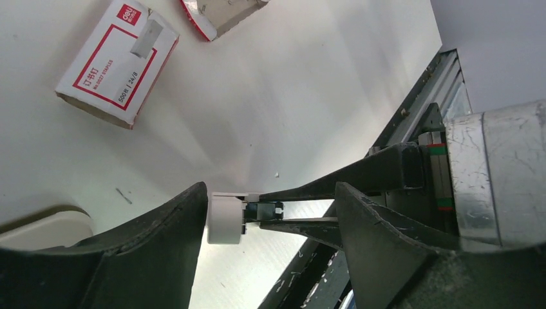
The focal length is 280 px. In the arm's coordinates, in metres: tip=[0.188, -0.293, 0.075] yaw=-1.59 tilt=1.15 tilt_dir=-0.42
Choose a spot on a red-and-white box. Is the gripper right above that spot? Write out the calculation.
Red-and-white box: pixel (107, 83)
Where the gripper would land: (210, 189)
Offset right in the image ≈ -0.072 m
Offset up in the image ≈ 0.057 m
Image right, in the arm's axes = (cos(yaw), sin(yaw)) = (cos(-1.59), sin(-1.59)) = (-0.019, -1.000)
Image up, in the arm's axes = (-sin(yaw), cos(yaw)) = (1.000, -0.019)
Move = offset right * image right + offset up * image up = -0.072 * (-0.019, -1.000) + 0.057 * (1.000, -0.019) = (0.058, 0.071) m
Goal = tip + move = (0.188, -0.293) + (0.058, 0.071) = (0.246, -0.222) m
Length of the move = sqrt(0.058^2 + 0.071^2) = 0.092 m
Lined up (within 0.02 m)? 0.092 >= 0.02, so no
